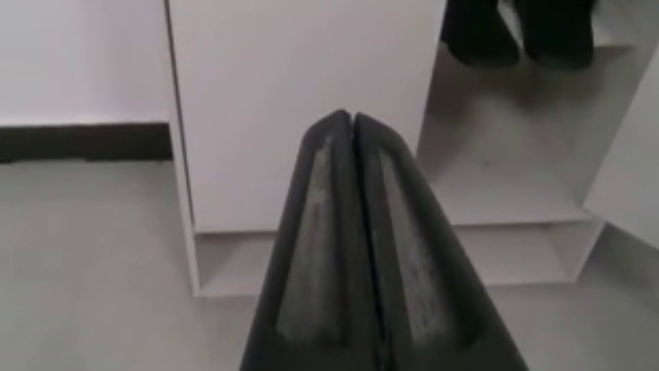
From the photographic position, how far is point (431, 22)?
0.699 meters

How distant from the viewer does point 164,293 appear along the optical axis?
3.036 feet

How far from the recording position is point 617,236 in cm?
110.1

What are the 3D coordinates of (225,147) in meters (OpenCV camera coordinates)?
(-0.122, -0.044, 0.797)

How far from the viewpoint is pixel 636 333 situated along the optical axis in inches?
38.68

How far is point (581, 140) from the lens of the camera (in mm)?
922

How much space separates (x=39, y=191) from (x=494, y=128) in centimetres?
67.8

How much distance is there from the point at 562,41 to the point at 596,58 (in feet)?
0.516

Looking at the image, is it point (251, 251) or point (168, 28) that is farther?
point (251, 251)

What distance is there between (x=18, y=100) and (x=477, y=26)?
653 millimetres

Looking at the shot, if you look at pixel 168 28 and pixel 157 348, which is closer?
pixel 168 28

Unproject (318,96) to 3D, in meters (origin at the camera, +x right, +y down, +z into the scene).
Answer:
(-0.013, -0.098, 0.756)

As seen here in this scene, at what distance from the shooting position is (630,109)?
821 millimetres

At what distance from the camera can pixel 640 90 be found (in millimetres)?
805

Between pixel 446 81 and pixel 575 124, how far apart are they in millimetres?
202

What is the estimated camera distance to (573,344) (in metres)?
0.954

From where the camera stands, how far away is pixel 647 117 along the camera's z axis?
816 millimetres

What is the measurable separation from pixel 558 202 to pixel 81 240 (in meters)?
0.656

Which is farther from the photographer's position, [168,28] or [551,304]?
[551,304]

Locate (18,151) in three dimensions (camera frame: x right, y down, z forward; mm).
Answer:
(-476, -51, 1023)

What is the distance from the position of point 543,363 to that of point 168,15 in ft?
2.129
